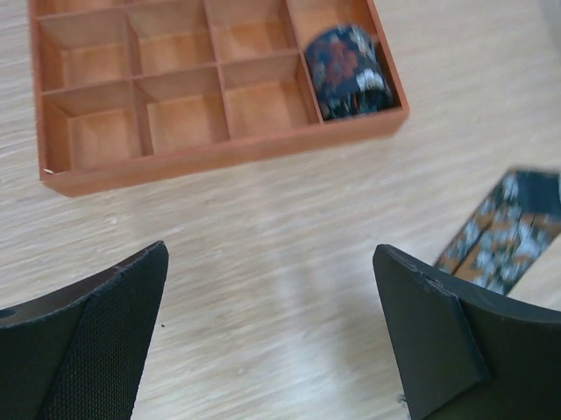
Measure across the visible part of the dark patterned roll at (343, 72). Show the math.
Physical size ≈ 6.0 cm
Edges: (313, 82), (377, 63)
Apparent size = √((377 − 313)² + (82 − 63)²) = 67 px
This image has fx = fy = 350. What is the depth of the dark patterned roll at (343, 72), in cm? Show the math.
Depth = focal length × physical size / apparent size = 350 × 6.0 / 67 = 31.3 cm
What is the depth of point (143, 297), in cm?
12.3
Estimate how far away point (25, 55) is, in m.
0.378
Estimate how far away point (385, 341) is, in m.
0.324
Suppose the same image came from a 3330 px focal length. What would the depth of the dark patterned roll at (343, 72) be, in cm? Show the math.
Depth = focal length × physical size / apparent size = 3330 × 6.0 / 67 = 298.2 cm
